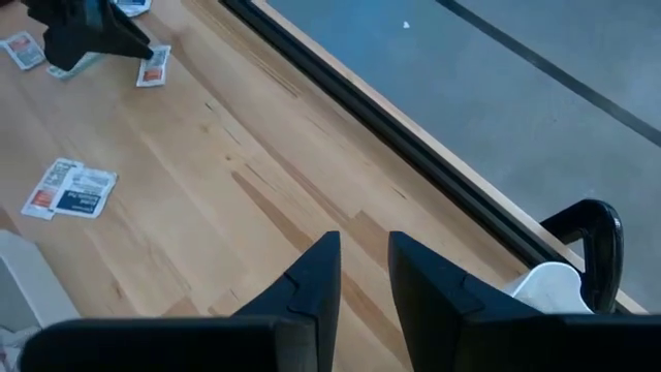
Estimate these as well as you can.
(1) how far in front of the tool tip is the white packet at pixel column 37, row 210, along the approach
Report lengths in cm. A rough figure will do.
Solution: 19 cm
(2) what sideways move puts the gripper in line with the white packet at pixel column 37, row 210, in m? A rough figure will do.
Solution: left 0.30 m
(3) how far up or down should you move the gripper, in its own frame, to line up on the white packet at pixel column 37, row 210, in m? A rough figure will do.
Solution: down 0.08 m
